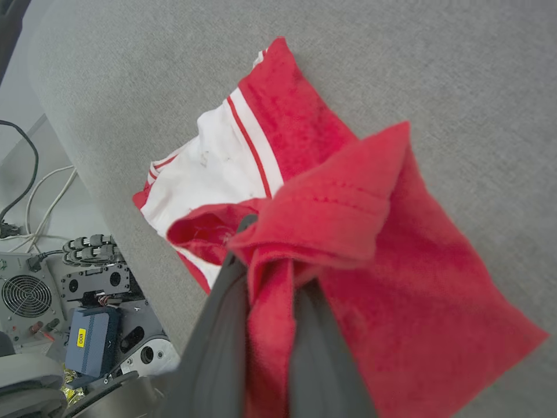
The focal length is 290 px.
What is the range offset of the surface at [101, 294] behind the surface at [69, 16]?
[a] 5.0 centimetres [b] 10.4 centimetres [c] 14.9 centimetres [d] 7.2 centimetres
c
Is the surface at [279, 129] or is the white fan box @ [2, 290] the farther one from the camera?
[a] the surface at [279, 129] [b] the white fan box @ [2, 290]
b
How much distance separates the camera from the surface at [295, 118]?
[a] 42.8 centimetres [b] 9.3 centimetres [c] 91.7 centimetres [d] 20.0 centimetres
d
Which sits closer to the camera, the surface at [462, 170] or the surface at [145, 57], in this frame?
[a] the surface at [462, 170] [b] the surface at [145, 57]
a
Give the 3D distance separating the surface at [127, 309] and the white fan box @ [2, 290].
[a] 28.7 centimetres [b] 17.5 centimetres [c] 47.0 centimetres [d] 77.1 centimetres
a
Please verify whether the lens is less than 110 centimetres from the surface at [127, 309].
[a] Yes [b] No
a
